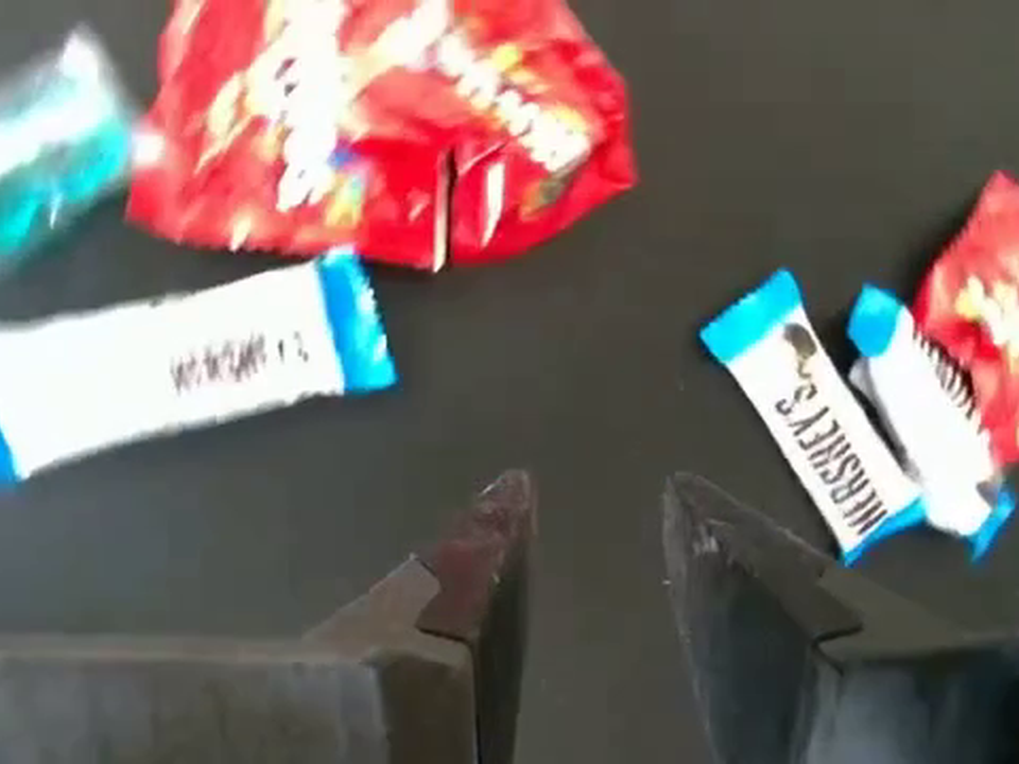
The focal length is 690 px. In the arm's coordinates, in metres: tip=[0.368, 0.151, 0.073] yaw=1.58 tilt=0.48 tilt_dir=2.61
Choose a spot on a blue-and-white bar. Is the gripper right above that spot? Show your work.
Blue-and-white bar: pixel (158, 374)
Where the gripper would land: (505, 474)
Offset right in the picture ≈ -0.083 m
Offset up in the picture ≈ 0.025 m
Picture right, in the arm's axes = (cos(yaw), sin(yaw)) = (cos(1.58), sin(1.58)) = (-0.009, 1.000)
Picture up, in the arm's axes = (-sin(yaw), cos(yaw)) = (-1.000, -0.009)
Move = offset right × picture right + offset up × picture up = -0.083 × (-0.009, 1.000) + 0.025 × (-1.000, -0.009) = (-0.024, -0.083) m
Target = tip + move = (0.368, 0.151) + (-0.024, -0.083) = (0.344, 0.068) m
Length of the move = √((-0.024)² + (-0.083)²) = 0.086 m
Lined up (within 0.02 m)? 0.086 ≥ 0.02, so no
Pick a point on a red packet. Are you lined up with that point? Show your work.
Red packet: pixel (389, 107)
Where the gripper would land: (505, 474)
Offset right in the picture ≈ -0.032 m
Offset up in the picture ≈ 0.090 m
Picture right, in the arm's axes = (cos(yaw), sin(yaw)) = (cos(1.58), sin(1.58)) = (-0.009, 1.000)
Picture up, in the arm's axes = (-sin(yaw), cos(yaw)) = (-1.000, -0.009)
Move = offset right × picture right + offset up × picture up = -0.032 × (-0.009, 1.000) + 0.090 × (-1.000, -0.009) = (-0.090, -0.033) m
Target = tip + move = (0.368, 0.151) + (-0.090, -0.033) = (0.278, 0.118) m
Length of the move = √((-0.090)² + (-0.033)²) = 0.096 m
Lined up (within 0.02 m)? 0.096 ≥ 0.02, so no
